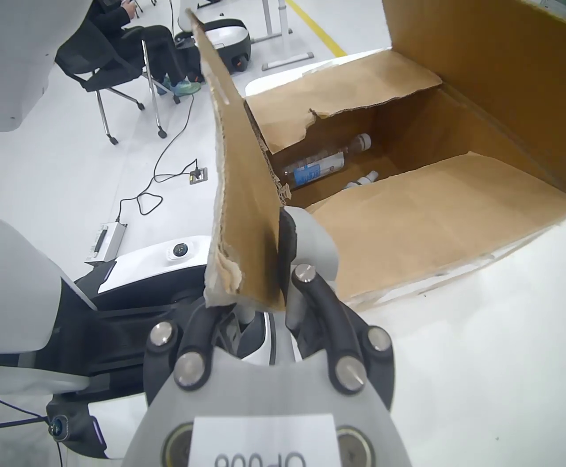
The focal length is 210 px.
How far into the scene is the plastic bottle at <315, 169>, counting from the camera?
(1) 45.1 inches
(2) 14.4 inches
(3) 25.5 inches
2
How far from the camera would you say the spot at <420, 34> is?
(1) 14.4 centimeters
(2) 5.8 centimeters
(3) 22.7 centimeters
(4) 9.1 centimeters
3
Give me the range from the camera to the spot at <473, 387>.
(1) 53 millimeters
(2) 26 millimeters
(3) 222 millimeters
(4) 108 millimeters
3
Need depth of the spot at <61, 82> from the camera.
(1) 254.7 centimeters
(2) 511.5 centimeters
1
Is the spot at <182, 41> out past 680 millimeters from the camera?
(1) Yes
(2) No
1
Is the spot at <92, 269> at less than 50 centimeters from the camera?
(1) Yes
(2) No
2
